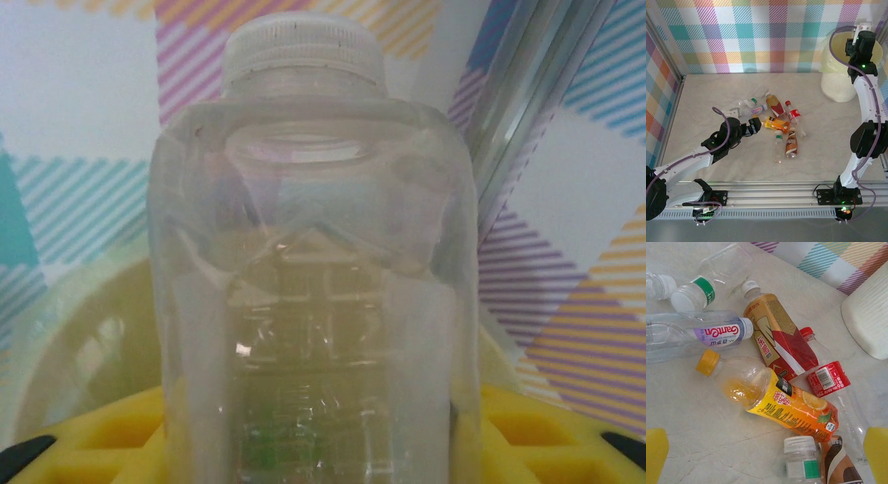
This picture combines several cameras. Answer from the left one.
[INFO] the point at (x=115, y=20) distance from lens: 214 mm
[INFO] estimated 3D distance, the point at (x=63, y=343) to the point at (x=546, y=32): 363 mm
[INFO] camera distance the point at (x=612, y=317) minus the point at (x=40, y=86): 38 mm
